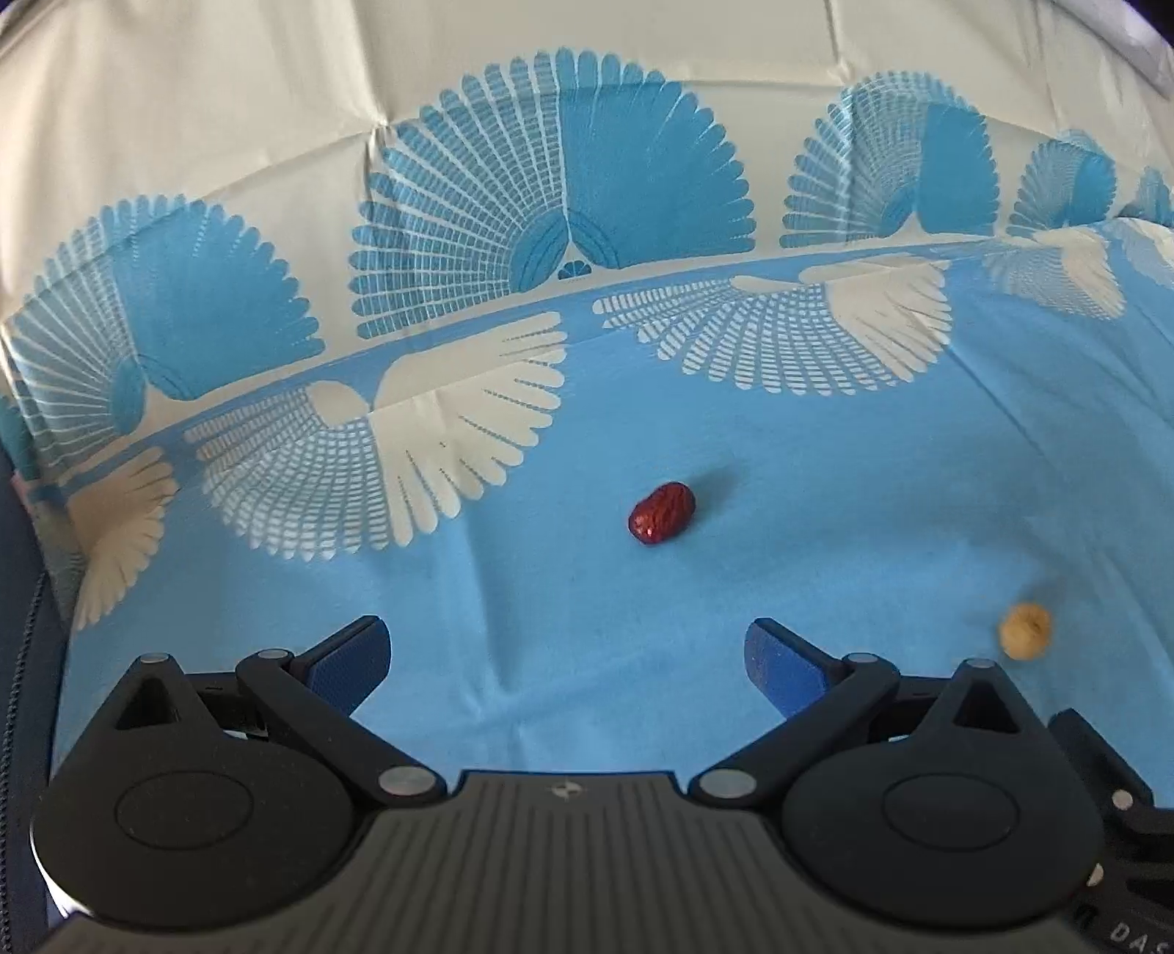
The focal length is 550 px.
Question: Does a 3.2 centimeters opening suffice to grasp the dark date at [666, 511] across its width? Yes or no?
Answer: yes

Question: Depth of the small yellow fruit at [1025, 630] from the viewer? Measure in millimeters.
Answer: The camera is 165 millimeters from the small yellow fruit at [1025, 630].

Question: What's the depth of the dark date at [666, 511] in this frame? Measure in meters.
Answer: 0.235 meters.

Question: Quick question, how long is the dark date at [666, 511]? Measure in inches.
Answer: Approximately 1.3 inches.

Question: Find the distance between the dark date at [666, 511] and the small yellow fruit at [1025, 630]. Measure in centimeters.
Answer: The distance is about 17.3 centimeters.

